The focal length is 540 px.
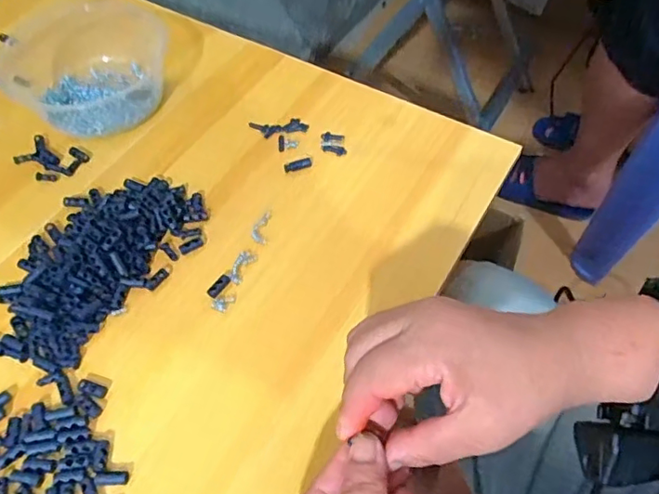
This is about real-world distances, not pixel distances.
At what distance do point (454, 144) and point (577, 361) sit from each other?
0.258m

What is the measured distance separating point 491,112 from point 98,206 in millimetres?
1004

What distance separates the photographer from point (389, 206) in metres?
0.440

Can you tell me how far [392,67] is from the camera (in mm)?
1278

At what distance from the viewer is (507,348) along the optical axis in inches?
9.84

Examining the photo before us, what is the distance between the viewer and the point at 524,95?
1169 millimetres

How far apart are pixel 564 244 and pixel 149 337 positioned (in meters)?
0.814

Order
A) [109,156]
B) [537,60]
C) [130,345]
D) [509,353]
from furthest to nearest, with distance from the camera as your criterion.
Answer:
[537,60]
[109,156]
[130,345]
[509,353]

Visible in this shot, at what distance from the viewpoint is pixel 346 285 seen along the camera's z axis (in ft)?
1.318

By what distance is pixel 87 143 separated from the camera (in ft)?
1.537

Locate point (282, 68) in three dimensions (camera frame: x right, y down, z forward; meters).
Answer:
(-0.045, -0.171, 0.521)

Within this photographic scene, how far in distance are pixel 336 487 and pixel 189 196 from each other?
25.8 centimetres

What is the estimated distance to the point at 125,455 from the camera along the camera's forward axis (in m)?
0.333

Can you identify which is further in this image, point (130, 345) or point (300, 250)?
point (300, 250)

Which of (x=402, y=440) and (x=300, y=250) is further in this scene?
(x=300, y=250)

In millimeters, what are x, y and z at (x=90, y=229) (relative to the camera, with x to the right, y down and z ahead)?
(-176, -13, 405)

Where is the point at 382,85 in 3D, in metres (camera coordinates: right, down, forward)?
(0.126, -0.382, 1.289)

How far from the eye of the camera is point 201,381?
0.360 metres

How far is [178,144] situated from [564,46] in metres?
0.958

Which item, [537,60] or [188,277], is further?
[537,60]

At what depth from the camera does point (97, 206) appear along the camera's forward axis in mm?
427

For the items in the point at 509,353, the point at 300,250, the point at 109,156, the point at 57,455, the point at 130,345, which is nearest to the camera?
the point at 509,353

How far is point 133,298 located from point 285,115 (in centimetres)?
20.8
